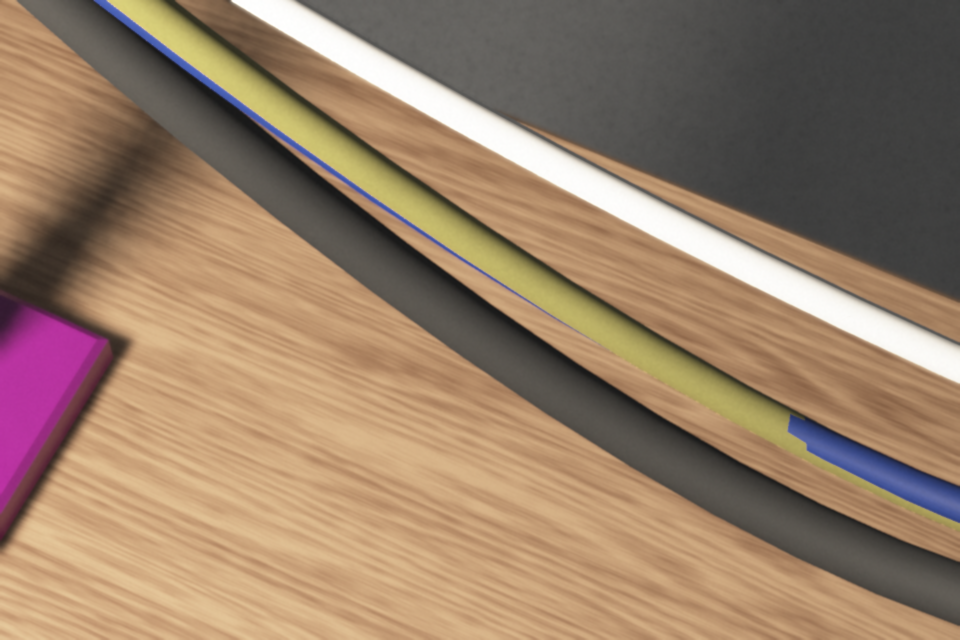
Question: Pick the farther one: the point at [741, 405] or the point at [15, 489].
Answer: The point at [15, 489].

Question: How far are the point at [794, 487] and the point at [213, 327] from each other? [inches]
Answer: 6.3 in.

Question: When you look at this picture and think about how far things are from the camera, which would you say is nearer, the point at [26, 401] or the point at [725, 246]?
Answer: The point at [725, 246].

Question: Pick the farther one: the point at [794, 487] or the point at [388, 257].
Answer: The point at [794, 487].

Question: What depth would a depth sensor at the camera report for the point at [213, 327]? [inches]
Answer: 33.2 in.

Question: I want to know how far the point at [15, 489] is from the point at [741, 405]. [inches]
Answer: 11.0 in.

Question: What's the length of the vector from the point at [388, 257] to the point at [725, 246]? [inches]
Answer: 3.6 in.

